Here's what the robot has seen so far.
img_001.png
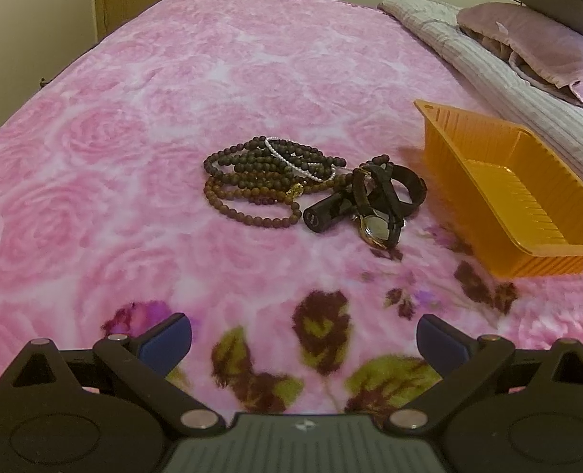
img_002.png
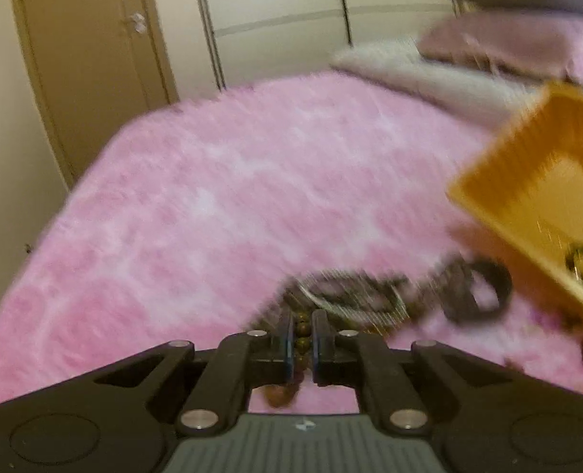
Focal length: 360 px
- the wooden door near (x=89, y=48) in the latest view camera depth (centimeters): 165
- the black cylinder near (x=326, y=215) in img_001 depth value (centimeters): 29
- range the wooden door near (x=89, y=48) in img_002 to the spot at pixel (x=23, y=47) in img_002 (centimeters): 49
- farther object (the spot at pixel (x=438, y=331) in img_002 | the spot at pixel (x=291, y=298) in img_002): spot at pixel (x=291, y=298) in img_002
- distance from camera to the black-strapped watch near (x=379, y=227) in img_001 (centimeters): 30
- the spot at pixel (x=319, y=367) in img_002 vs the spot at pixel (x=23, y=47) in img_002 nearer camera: spot at pixel (x=319, y=367) in img_002
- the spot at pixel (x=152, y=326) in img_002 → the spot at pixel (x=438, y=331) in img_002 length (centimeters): 23
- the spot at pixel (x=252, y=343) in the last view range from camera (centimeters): 10
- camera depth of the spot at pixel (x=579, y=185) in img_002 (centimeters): 29
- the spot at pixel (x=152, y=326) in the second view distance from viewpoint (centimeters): 28
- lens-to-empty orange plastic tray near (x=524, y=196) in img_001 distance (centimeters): 40
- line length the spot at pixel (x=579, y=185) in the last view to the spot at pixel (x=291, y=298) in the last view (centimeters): 33
